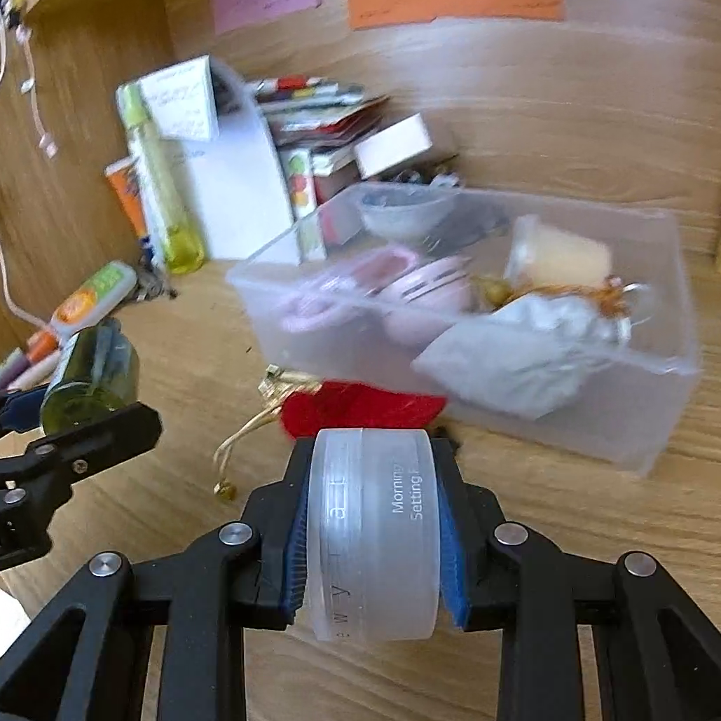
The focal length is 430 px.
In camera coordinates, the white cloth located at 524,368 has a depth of 18.5 centimetres.
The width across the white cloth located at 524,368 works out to 5.6 centimetres.
